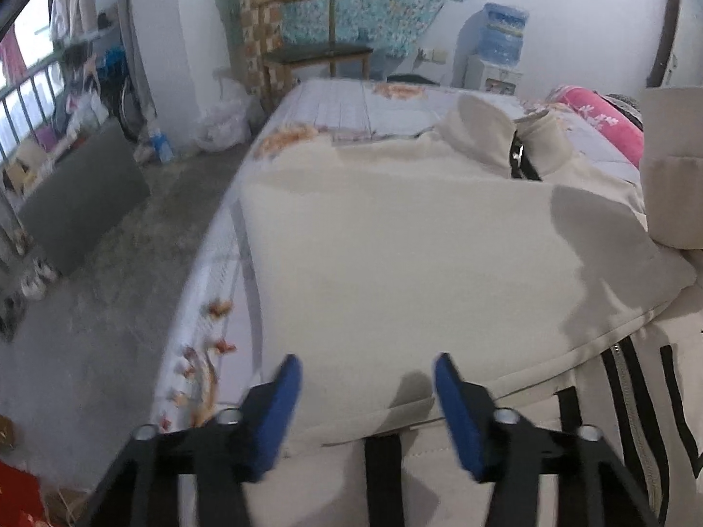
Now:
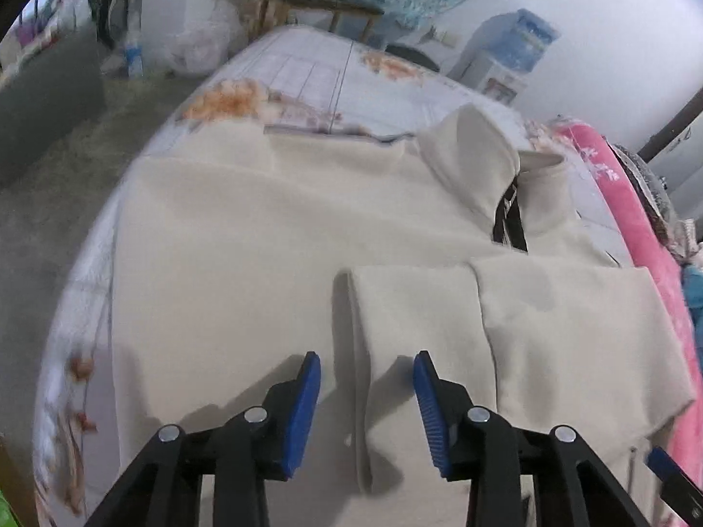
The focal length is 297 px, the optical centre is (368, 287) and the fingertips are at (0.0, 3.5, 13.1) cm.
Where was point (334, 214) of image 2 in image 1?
[395, 180]
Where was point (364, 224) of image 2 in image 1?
[417, 182]
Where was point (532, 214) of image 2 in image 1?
[540, 159]
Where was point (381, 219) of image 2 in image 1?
[428, 178]
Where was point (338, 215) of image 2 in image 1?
[398, 180]
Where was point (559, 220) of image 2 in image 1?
[564, 158]
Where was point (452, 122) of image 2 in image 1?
[454, 109]
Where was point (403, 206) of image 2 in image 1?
[441, 172]
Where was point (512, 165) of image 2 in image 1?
[508, 125]
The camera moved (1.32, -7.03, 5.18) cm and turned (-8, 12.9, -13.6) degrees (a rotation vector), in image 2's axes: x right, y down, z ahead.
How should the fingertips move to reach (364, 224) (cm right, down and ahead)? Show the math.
In image 1: (417, 182)
Lens distortion: too large to triangulate
Estimated depth: about 15.2 cm
Right of the camera = (x - centre x) * depth / focal length = (364 - 368) * 15.2 / 297 = -0.2 cm
Down from the camera = (y - centre y) * depth / focal length = (224 - 287) * 15.2 / 297 = -3.2 cm
Offset = (right, down, depth) - fingertips = (-0.2, -3.2, 15.2) - (0.0, 3.5, 13.1) = (-0.2, -6.7, 2.1) cm
Would closing now pinch that exact spot? no
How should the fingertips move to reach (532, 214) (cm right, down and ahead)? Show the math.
In image 1: (540, 159)
Lens distortion: too large to triangulate
Estimated depth: about 22.4 cm
Right of the camera: about 14.2 cm
Down from the camera: about -6.4 cm
Offset = (right, down, depth) - fingertips = (14.2, -6.4, 22.4) - (0.0, 3.5, 13.1) = (14.2, -9.9, 9.3) cm
Would closing now pinch that exact spot? no
